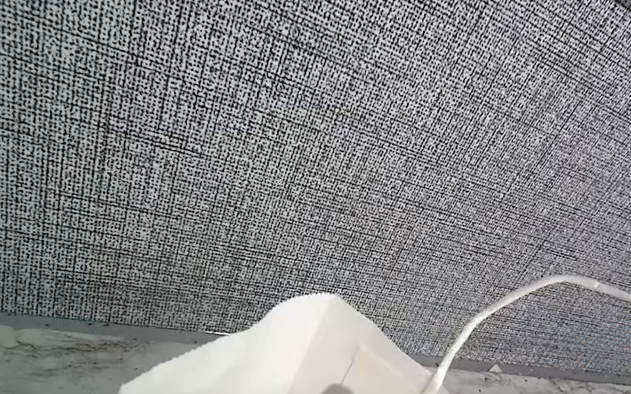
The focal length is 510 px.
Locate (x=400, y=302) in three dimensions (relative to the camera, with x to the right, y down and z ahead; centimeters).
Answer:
(10.6, 12.1, 60.3)

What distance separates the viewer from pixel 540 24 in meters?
0.471

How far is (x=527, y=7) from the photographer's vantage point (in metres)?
0.463

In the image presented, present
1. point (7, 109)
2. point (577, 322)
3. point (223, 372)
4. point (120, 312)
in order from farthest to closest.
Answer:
point (577, 322) → point (120, 312) → point (7, 109) → point (223, 372)

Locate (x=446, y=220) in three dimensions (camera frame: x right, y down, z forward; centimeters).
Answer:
(14.8, 2.6, 56.0)

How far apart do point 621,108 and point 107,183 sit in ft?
1.671

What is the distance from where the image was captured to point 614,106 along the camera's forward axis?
0.527m

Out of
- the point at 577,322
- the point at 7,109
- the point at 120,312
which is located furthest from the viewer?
the point at 577,322

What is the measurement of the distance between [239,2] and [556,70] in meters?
0.297

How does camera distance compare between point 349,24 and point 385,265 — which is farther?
point 385,265

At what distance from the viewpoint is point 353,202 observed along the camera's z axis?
1.730 feet

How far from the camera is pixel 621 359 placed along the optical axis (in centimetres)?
74.3

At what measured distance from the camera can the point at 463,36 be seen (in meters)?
0.468

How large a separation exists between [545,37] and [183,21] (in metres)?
0.312

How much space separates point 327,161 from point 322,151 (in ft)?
0.039

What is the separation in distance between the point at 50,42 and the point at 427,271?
40.1 centimetres

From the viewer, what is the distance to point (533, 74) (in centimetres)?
49.5

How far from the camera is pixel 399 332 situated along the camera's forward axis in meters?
0.625

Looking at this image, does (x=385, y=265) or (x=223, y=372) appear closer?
(x=223, y=372)

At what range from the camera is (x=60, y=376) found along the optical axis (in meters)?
0.449

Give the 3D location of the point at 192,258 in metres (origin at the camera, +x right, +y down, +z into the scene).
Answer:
(-0.117, 0.061, 0.523)

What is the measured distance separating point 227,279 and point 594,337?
549mm

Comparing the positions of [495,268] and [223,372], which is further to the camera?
[495,268]
